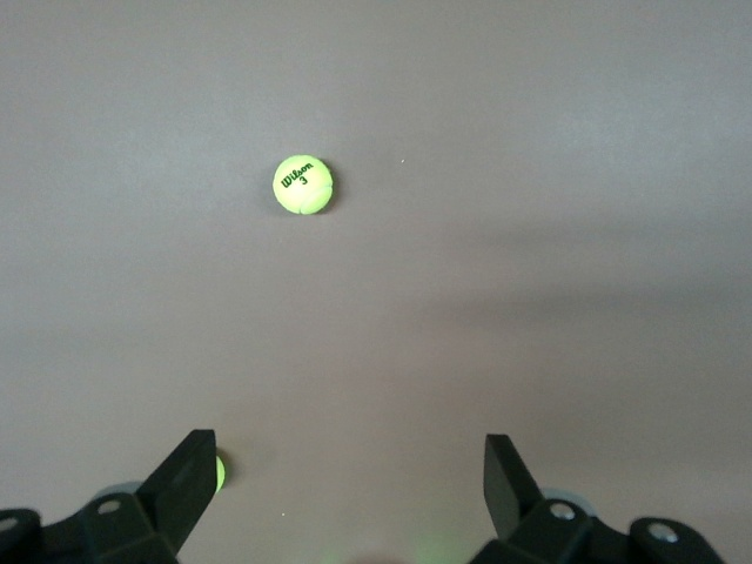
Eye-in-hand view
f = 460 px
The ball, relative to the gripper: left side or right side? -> Left
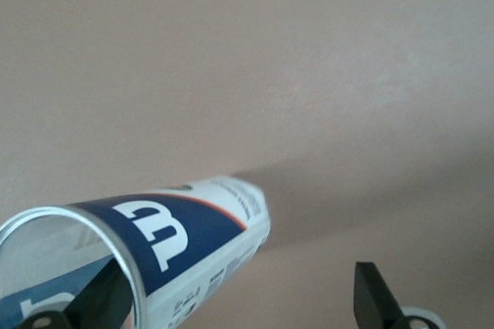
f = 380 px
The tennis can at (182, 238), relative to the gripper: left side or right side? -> Left
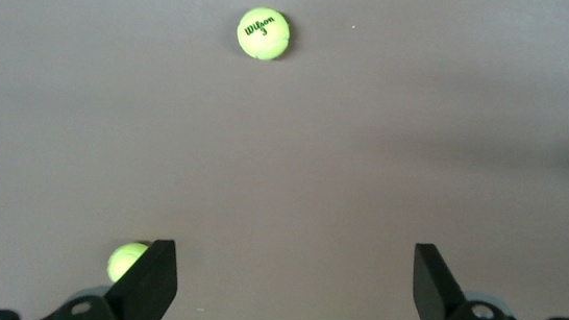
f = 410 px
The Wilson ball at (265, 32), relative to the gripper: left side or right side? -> Left
